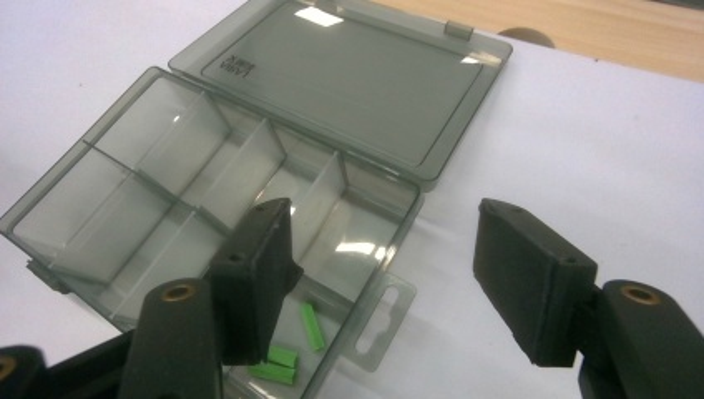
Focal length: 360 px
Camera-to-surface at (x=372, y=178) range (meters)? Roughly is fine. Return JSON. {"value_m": 0.23}
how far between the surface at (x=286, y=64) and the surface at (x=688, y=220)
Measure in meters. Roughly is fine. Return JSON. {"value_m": 0.27}
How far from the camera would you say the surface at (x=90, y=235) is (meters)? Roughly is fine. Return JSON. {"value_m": 0.19}
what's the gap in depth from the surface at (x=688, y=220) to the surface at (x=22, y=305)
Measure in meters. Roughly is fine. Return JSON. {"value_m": 0.03}
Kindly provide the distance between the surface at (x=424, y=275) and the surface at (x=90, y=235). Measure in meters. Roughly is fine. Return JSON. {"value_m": 0.18}
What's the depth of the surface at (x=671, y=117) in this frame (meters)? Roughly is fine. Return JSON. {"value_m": 0.21}
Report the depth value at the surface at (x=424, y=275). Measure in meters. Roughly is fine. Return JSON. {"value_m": 0.20}
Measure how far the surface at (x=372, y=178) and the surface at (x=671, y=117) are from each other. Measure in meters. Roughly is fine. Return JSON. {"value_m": 0.18}
